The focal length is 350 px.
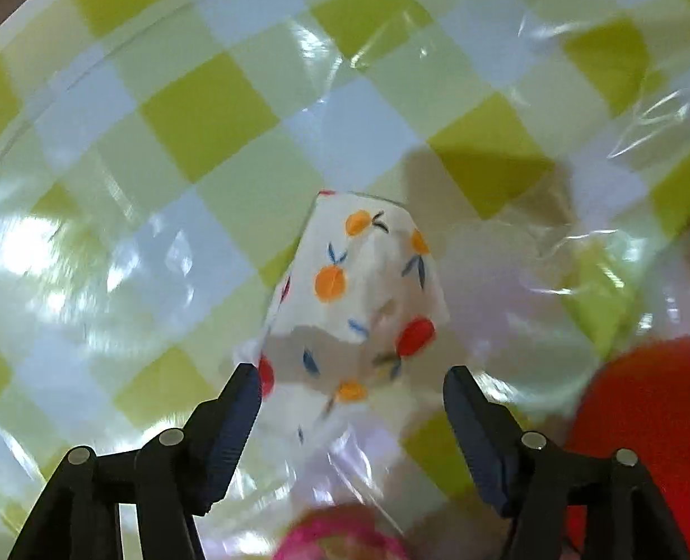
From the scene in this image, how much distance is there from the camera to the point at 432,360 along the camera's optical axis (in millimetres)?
154

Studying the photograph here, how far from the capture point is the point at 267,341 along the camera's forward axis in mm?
147

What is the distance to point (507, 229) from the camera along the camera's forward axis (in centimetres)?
16.6

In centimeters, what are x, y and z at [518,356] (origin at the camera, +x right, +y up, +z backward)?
(8.5, -3.8, -15.1)

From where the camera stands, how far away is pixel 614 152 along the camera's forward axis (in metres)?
0.15

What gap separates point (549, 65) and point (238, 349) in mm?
224

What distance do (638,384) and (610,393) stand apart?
0.02 meters

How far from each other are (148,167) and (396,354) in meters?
0.15

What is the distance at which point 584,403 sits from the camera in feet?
0.45

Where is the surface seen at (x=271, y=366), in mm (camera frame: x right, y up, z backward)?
(-33, -38, -147)

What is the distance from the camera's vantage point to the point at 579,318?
15.3 centimetres

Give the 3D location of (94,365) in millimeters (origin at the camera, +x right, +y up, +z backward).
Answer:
(-134, -46, -145)

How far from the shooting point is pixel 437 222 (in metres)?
0.17

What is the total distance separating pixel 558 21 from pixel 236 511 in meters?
0.32

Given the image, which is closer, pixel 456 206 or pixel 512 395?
pixel 512 395

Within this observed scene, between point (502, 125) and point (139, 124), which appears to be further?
point (502, 125)

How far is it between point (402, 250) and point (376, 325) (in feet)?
0.11

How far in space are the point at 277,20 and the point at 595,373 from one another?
0.840 ft

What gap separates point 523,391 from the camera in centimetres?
14.5

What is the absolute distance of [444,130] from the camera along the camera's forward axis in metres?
0.16
